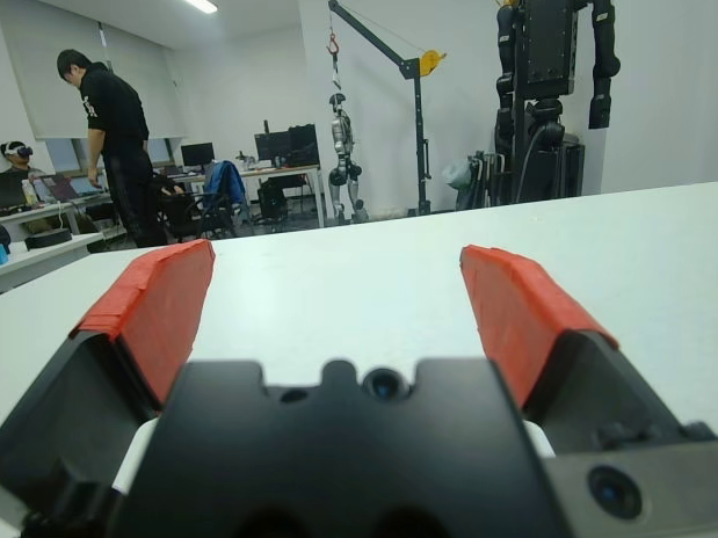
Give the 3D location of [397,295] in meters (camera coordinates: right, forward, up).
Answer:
(0.040, 0.370, -0.028)

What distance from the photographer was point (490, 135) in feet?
8.525

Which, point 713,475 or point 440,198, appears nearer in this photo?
point 713,475

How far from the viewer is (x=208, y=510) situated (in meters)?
0.041

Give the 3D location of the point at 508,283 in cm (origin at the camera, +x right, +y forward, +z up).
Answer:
(4.2, 10.1, -0.4)

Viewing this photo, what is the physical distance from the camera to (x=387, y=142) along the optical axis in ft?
8.952

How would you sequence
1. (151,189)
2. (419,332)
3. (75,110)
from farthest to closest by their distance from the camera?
(75,110), (151,189), (419,332)

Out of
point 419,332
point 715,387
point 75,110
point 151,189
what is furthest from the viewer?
point 75,110

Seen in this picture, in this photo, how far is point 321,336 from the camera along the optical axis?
308 millimetres

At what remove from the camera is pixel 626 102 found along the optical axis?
192.0cm

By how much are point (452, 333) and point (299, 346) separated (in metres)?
0.129

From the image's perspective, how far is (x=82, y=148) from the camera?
342.6 centimetres

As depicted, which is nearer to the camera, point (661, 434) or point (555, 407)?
point (661, 434)

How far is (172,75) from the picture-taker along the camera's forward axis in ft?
15.200

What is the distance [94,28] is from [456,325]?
202.71 inches

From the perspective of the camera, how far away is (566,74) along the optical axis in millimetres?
1622

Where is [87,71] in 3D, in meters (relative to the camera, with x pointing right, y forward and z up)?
(-1.598, 1.985, 1.168)

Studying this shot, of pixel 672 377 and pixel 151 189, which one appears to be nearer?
pixel 672 377

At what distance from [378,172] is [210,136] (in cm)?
311.2

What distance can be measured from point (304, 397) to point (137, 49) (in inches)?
218.68

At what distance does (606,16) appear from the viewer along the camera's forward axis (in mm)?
1497

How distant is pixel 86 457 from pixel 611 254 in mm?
472

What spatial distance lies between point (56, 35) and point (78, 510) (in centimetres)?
481.6
